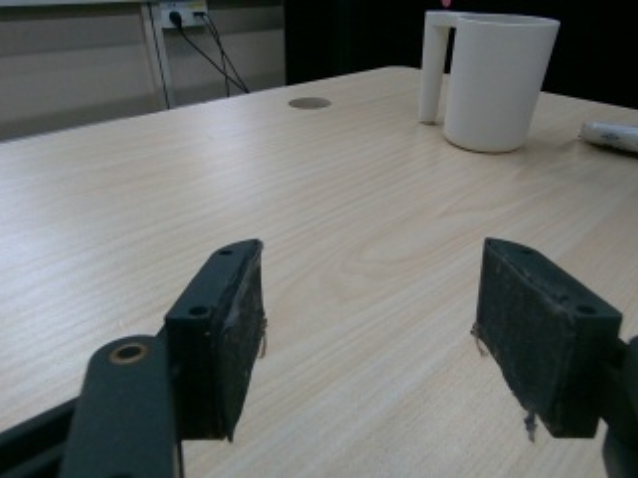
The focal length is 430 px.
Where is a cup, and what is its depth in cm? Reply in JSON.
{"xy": [503, 42], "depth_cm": 30.3}
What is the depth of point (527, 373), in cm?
8.1
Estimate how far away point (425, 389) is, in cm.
15.7
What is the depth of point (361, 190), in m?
0.295
